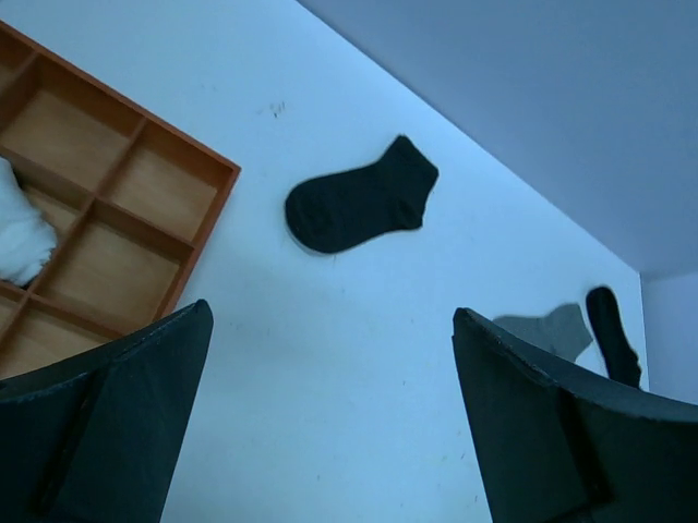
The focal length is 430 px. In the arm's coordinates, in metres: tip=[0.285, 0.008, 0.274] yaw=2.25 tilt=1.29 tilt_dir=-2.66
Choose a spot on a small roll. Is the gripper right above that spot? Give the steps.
Small roll: at (27, 239)
Going straight down, the gripper lands at: (165, 372)
Gap right in the image ≈ -0.112 m
Gap up in the image ≈ 0.078 m
Image right, in the arm's axes = (cos(yaw), sin(yaw)) = (cos(2.25), sin(2.25)) = (-0.628, 0.778)
Image up, in the arm's axes = (-sin(yaw), cos(yaw)) = (-0.778, -0.628)
Move = gap right × image right + gap up × image up = -0.112 × (-0.628, 0.778) + 0.078 × (-0.778, -0.628) = (0.010, -0.136) m
Goal = tip + move = (0.285, 0.008) + (0.010, -0.136) = (0.295, -0.128) m
Length of the move = √(0.010² + (-0.136)²) = 0.136 m
Lined up (within 0.02 m)? 0.136 ≥ 0.02, so no
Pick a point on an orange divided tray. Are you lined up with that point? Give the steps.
Orange divided tray: at (132, 193)
Going straight down, the gripper lands at: (165, 372)
Gap right in the image ≈ -0.052 m
Gap up in the image ≈ 0.150 m
Image right, in the arm's axes = (cos(yaw), sin(yaw)) = (cos(2.25), sin(2.25)) = (-0.628, 0.778)
Image up, in the arm's axes = (-sin(yaw), cos(yaw)) = (-0.778, -0.628)
Move = gap right × image right + gap up × image up = -0.052 × (-0.628, 0.778) + 0.150 × (-0.778, -0.628) = (-0.084, -0.135) m
Goal = tip + move = (0.285, 0.008) + (-0.084, -0.135) = (0.201, -0.127) m
Length of the move = √((-0.084)² + (-0.135)²) = 0.159 m
Lined up (within 0.02 m)? 0.159 ≥ 0.02, so no
